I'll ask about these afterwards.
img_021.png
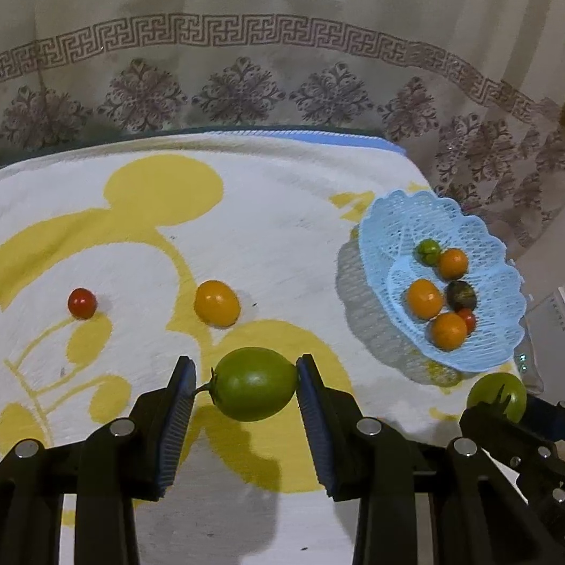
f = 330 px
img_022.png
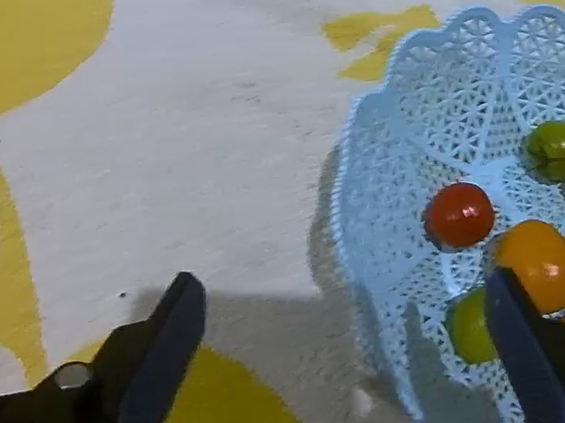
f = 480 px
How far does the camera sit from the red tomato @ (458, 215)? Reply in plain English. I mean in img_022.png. Close to 7.7 inches.
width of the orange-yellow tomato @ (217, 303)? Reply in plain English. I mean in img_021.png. I'd estimate 1.7 inches.
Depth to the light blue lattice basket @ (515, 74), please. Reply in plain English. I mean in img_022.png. The depth is 9.1 inches.
